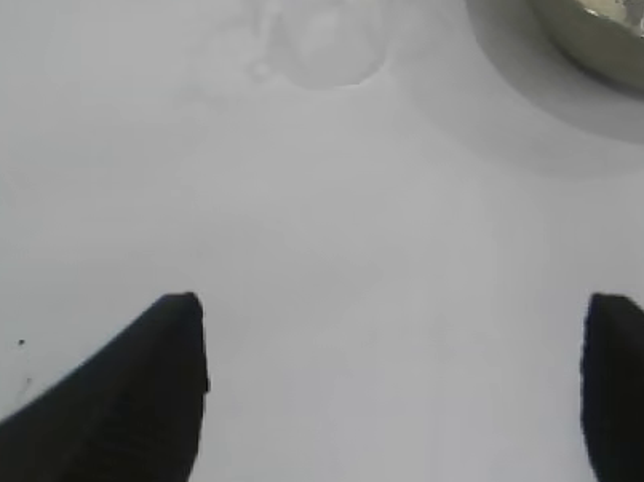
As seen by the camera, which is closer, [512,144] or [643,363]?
[643,363]

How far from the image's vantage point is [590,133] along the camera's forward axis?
1.448 feet

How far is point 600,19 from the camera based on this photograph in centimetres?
37.9

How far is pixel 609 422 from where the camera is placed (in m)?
0.110

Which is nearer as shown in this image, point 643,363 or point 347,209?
point 643,363

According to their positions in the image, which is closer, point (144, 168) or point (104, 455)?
point (104, 455)

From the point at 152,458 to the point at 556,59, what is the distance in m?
0.410

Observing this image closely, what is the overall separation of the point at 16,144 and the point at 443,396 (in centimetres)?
25.8

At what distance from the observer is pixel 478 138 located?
443 millimetres

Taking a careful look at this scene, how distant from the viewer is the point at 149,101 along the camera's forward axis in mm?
458

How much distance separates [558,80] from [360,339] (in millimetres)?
188

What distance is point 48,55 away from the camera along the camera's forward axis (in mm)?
473

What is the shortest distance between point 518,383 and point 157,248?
18.9 centimetres

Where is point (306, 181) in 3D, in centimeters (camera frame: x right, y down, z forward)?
(-0.8, -3.2, 43.6)

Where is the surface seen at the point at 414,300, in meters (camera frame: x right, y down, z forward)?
(0.046, 0.029, 0.408)

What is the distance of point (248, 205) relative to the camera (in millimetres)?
432

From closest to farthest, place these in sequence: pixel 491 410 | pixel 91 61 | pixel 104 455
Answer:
pixel 104 455 < pixel 491 410 < pixel 91 61

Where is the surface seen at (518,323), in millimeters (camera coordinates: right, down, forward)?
(96, 40, 401)

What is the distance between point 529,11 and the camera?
47.6cm

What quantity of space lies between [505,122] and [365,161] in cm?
8.2

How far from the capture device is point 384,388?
392 mm

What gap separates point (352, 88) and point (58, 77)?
16.2cm

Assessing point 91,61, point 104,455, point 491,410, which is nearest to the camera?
point 104,455
